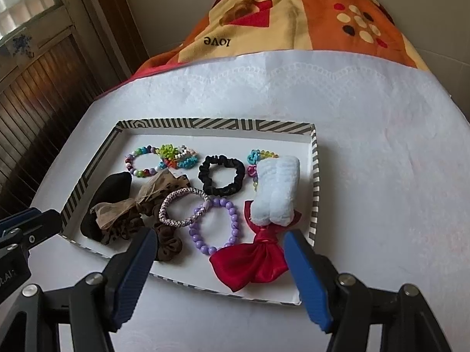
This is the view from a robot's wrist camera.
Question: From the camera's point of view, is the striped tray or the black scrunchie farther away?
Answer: the striped tray

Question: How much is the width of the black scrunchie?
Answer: 61 mm

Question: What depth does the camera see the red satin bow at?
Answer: 213 mm

